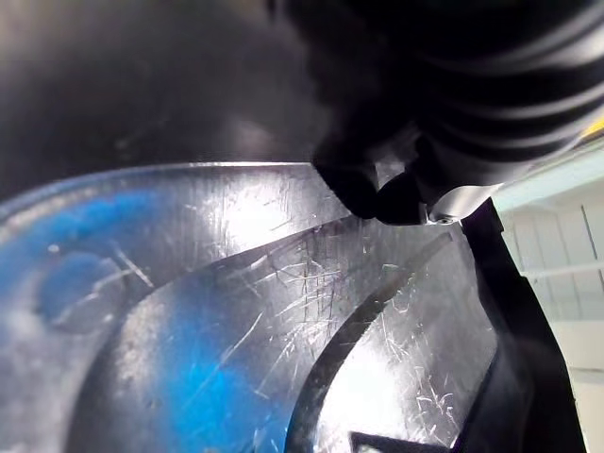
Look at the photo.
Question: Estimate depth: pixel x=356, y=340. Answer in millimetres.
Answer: 89 mm.

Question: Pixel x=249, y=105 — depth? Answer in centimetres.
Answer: 5.6 cm.

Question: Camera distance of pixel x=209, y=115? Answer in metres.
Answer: 0.057 m.

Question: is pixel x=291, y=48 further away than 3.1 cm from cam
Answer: Yes.

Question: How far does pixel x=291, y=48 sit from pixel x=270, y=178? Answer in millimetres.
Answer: 35 mm.

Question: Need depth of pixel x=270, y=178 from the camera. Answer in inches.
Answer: 3.0 in.

